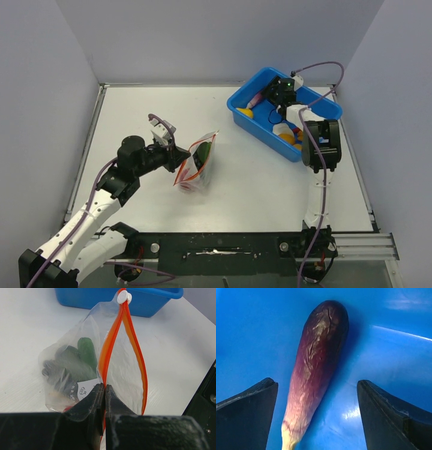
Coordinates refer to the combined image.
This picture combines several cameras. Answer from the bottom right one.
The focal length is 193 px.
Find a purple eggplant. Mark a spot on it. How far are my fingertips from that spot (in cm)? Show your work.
Where the fingertips would meet: pixel (316, 382), depth ≈ 14.9 cm
Purple eggplant: pixel (320, 352), depth ≈ 17.5 cm
Forward = object depth - fingertip depth = 17.5 - 14.9 = 2.6 cm
Right of the fingertips ≈ 0.3 cm
Down from the fingertips ≈ -2.5 cm
Distance = √(forward² + right² + down²) = √(2.6² + 0.3² + (-2.5)²) = 3.6 cm
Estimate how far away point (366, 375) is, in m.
0.19
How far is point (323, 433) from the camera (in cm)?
21.1
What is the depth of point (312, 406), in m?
0.20
